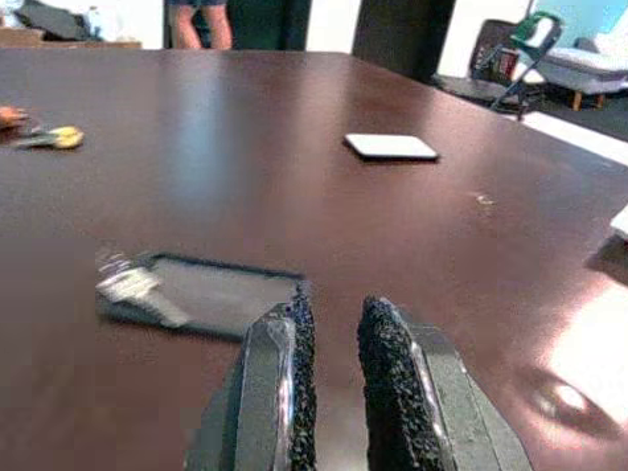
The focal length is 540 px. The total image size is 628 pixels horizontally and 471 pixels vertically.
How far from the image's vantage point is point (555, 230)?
0.463m

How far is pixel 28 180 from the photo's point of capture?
0.396 meters

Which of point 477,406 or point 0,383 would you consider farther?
point 0,383

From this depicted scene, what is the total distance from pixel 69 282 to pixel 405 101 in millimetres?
620

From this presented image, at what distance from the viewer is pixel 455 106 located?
80.6cm

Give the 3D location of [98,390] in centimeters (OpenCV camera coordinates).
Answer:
(-9.6, 6.9, 23.0)

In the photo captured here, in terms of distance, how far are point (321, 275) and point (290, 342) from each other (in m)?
0.256

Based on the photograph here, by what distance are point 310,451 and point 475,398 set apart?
0.085ft

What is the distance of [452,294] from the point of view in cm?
35.1

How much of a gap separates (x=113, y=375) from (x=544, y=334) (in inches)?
9.71

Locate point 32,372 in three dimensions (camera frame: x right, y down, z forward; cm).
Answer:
(-12.8, 6.2, 23.4)

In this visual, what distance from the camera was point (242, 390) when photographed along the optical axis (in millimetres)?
78

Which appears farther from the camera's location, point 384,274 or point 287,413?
point 384,274

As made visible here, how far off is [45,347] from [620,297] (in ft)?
1.204

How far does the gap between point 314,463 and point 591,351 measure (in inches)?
11.73

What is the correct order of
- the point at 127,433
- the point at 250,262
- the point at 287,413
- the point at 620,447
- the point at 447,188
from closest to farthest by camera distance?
the point at 287,413, the point at 127,433, the point at 620,447, the point at 250,262, the point at 447,188

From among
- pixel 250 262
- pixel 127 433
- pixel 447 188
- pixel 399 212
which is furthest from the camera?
pixel 447 188

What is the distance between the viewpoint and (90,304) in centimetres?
28.1

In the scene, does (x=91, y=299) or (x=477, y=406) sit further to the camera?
(x=91, y=299)

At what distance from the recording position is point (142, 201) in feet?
1.283

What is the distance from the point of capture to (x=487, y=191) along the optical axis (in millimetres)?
517

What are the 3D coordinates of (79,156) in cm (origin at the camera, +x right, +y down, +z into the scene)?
(-19.8, -6.6, 44.2)

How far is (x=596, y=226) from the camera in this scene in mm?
480
